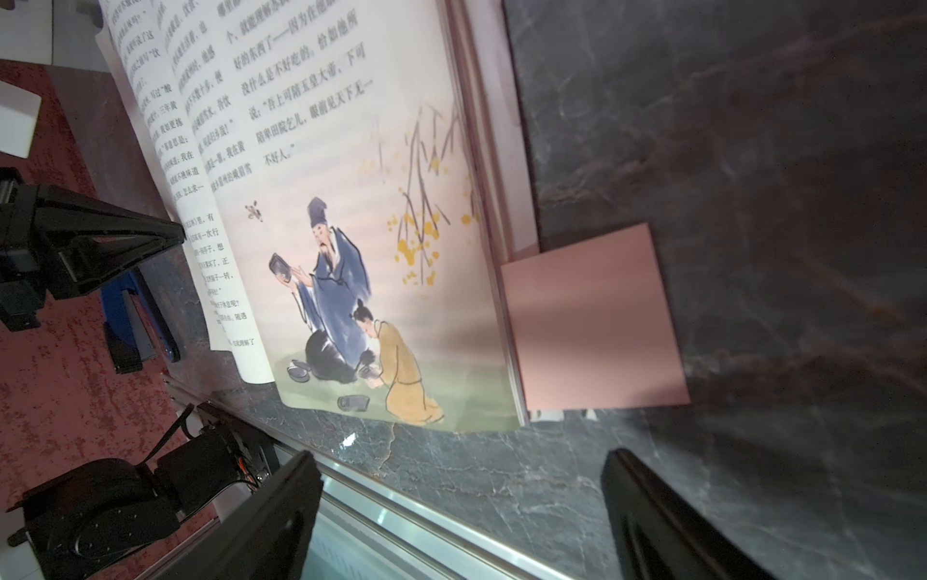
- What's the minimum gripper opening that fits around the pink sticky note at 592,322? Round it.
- It's about 5 cm across.
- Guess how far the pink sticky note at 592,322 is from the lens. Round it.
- 10 cm, roughly.
